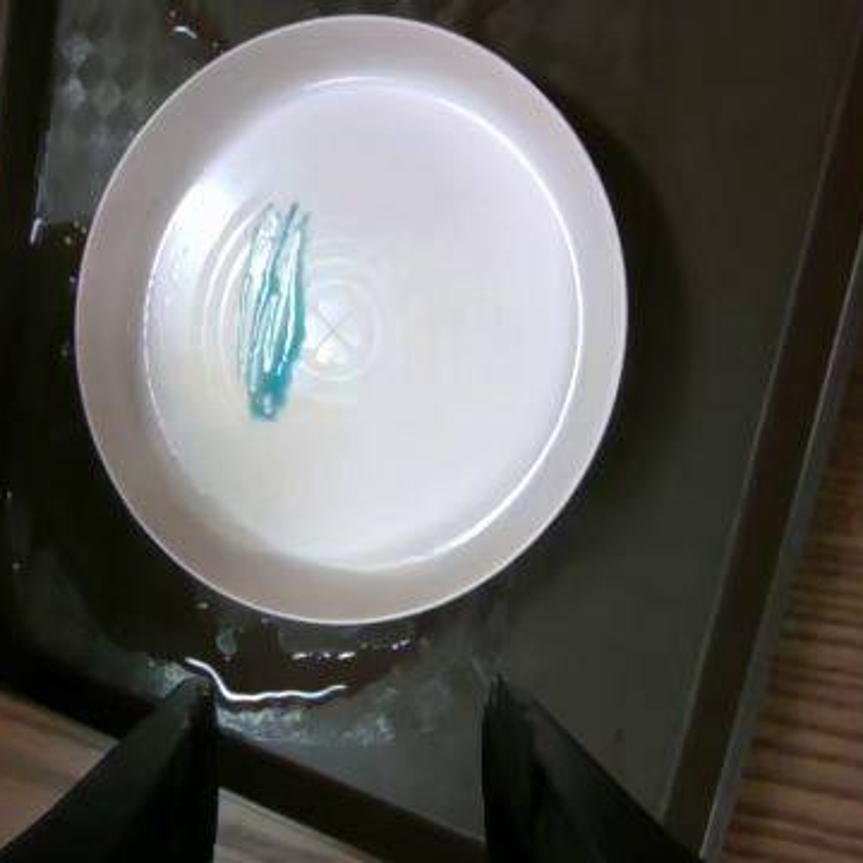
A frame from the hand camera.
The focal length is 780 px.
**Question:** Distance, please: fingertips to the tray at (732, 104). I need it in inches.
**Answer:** 7.8 inches.

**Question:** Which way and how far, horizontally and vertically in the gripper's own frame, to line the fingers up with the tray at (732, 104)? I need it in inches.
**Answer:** Right: 4.1 inches, up: 2.5 inches.

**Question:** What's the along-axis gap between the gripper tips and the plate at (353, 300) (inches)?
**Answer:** 7.0 inches.

